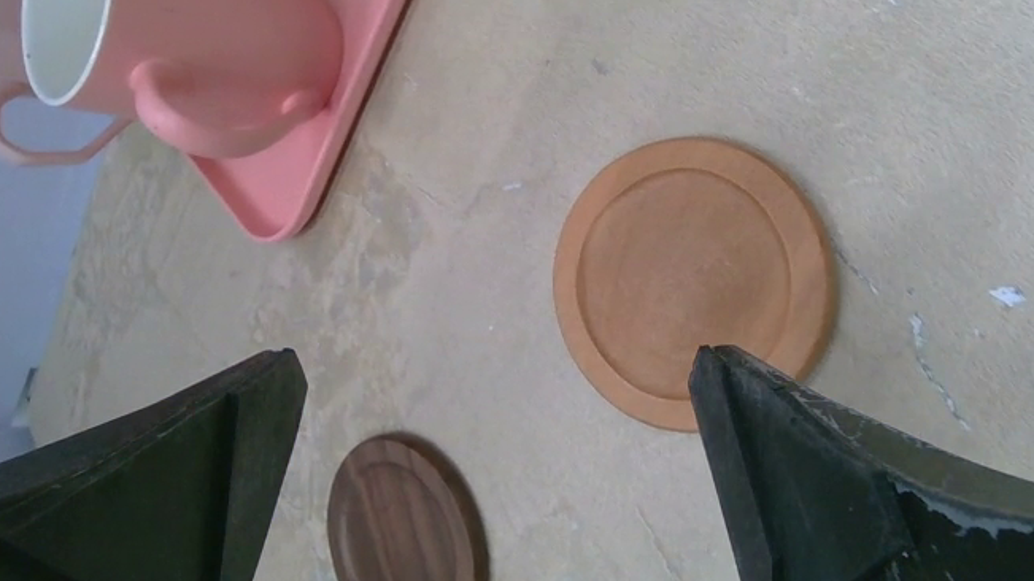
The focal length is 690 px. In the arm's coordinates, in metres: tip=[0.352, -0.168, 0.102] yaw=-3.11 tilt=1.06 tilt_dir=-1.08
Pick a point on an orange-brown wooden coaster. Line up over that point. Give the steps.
Orange-brown wooden coaster: at (691, 257)
Where the gripper would land: (671, 344)
Offset right in the image ≈ 0.007 m
Offset up in the image ≈ 0.026 m
Image right, in the arm's axes = (cos(yaw), sin(yaw)) = (cos(-3.11), sin(-3.11)) = (-1.000, -0.032)
Image up, in the arm's axes = (-sin(yaw), cos(yaw)) = (0.032, -1.000)
Move = offset right * image right + offset up * image up = 0.007 * (-1.000, -0.032) + 0.026 * (0.032, -1.000) = (-0.006, -0.026) m
Target = tip + move = (0.352, -0.168) + (-0.006, -0.026) = (0.346, -0.194) m
Distance to move = sqrt((-0.006)^2 + (-0.026)^2) = 0.027 m
Lined up already (within 0.02 m)? 0.027 >= 0.02, so no
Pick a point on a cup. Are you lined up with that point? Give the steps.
Cup: at (177, 35)
Where the gripper would land: (671, 344)
Offset right in the image ≈ -0.148 m
Offset up in the image ≈ 0.106 m
Image right, in the arm's axes = (cos(yaw), sin(yaw)) = (cos(-3.11), sin(-3.11)) = (-1.000, -0.032)
Image up, in the arm's axes = (-sin(yaw), cos(yaw)) = (0.032, -1.000)
Move = offset right * image right + offset up * image up = -0.148 * (-1.000, -0.032) + 0.106 * (0.032, -1.000) = (0.151, -0.101) m
Target = tip + move = (0.352, -0.168) + (0.151, -0.101) = (0.503, -0.269) m
Distance to move = sqrt(0.151^2 + (-0.101)^2) = 0.182 m
Lined up (within 0.02 m)? 0.182 >= 0.02, so no
